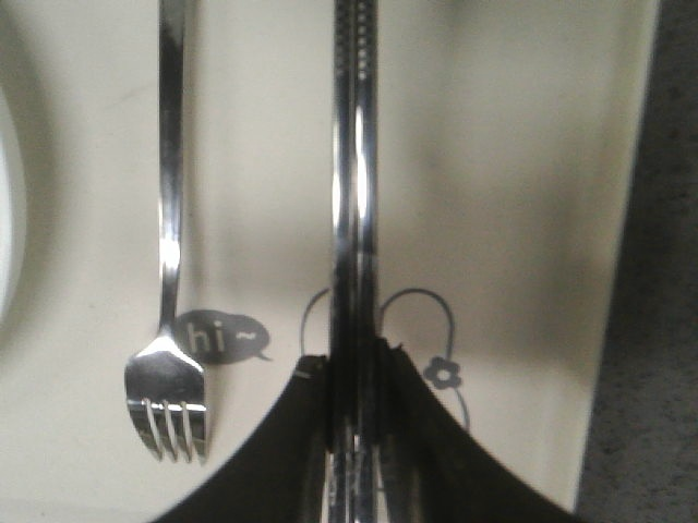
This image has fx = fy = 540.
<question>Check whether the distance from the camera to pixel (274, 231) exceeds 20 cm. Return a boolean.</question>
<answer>False</answer>
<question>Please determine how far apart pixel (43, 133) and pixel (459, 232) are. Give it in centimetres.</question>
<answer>12.5 cm.</answer>
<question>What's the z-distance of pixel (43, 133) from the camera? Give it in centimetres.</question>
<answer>15.8 cm.</answer>
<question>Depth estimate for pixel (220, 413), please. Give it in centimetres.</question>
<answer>17.6 cm.</answer>
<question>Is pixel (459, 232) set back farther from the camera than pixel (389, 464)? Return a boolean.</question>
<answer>True</answer>
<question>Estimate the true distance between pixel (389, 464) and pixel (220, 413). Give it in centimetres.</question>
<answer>9.6 cm.</answer>
